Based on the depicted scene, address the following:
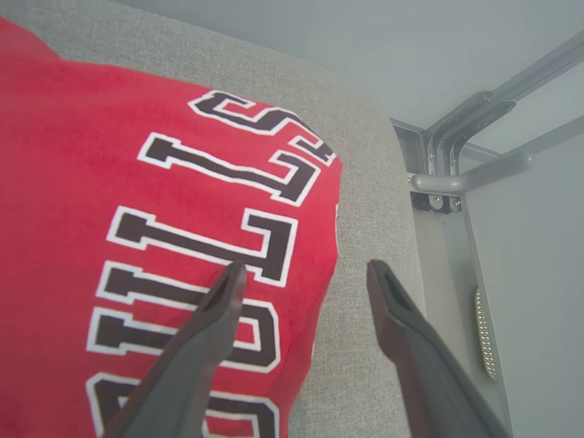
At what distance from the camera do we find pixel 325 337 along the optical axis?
0.613ft

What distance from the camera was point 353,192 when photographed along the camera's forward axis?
9.33 inches

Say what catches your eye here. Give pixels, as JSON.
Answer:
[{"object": "garment", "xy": [96, 243]}]

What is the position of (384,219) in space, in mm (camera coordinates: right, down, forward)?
(77, 0, 244)

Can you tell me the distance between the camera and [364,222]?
0.23 meters

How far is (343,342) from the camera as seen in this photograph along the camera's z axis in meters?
0.19

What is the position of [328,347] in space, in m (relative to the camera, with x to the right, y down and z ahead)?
(0.023, 0.080, 0.186)

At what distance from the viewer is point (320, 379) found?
0.18m

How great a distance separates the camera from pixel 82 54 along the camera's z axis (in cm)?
17.8

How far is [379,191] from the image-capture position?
0.25 meters

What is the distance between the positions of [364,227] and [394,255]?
3.4 centimetres

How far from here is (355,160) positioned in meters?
0.25

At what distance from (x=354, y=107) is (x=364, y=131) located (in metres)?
0.03
